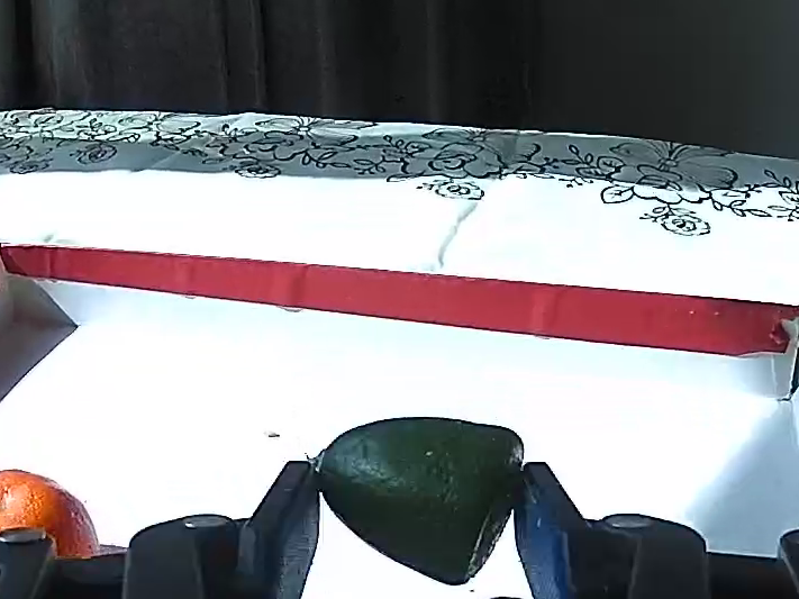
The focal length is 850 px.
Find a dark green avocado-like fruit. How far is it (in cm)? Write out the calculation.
Pixel: (426, 492)
Opposite edges: (382, 553), (449, 420)
Apparent size = √((449 - 382)² + (553 - 420)²) = 149 px
Real size ≈ 2.3 cm
Distance from the camera = focal length · real size / apparent size = 850 · 2.3 / 149 = 13.1 cm
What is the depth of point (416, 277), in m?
0.291
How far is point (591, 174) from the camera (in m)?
0.480
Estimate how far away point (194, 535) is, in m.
0.092
